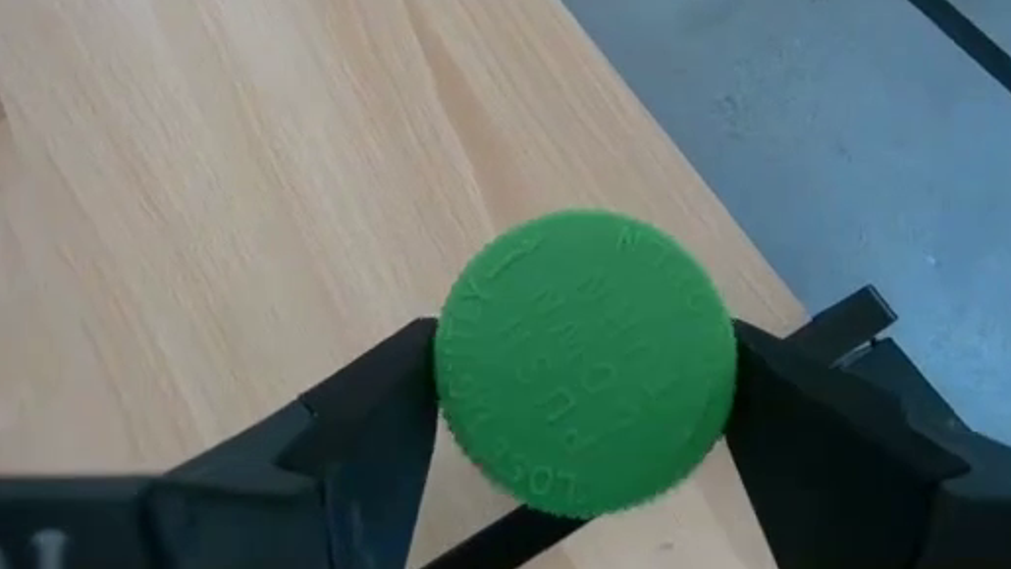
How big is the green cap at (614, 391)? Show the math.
True size ≈ 4.2 cm
Edge pixels: (478, 255), (692, 469)
Size in the image = √((692 − 478)² + (469 − 255)²) = 303 px
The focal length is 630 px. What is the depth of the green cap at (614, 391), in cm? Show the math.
Distance from the camera = focal length × true size / size in the image = 630 × 4.2 / 303 = 8.7 cm
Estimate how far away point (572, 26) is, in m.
0.218
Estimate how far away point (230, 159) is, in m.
0.207
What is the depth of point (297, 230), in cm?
19.5
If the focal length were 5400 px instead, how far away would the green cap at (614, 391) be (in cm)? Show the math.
Distance from the camera = focal length × true size / size in the image = 5400 × 4.2 / 303 = 74.9 cm
